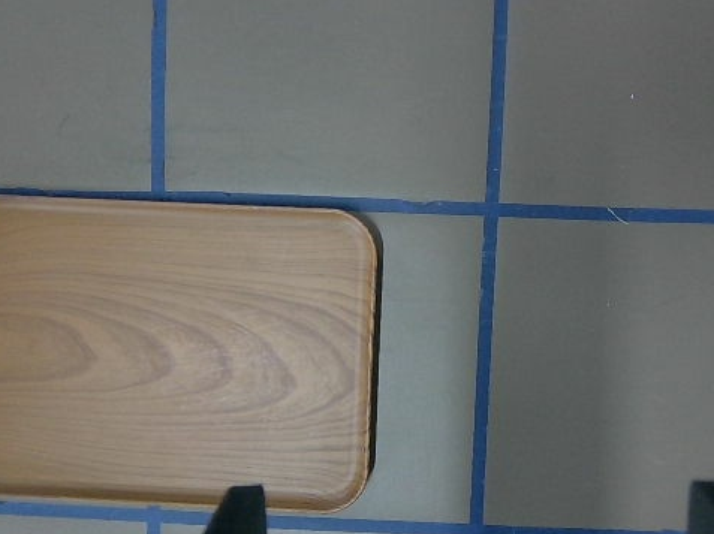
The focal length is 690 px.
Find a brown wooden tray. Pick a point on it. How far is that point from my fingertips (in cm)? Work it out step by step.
Where the fingertips would meet: at (472, 501), depth ≈ 16.0 cm
Brown wooden tray: at (160, 356), depth ≈ 51.4 cm
Ahead = object depth - fingertip depth = 51.4 - 16.0 = 35.4 cm
Right of the fingertips ≈ -20.3 cm
Down from the fingertips ≈ 2.0 cm
Straight-line distance = √(ahead² + right² + down²) = √(35.4² + (-20.3)² + 2.0²) = 40.9 cm
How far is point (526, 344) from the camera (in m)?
0.510
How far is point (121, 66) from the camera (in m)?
0.501
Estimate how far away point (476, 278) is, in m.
0.507
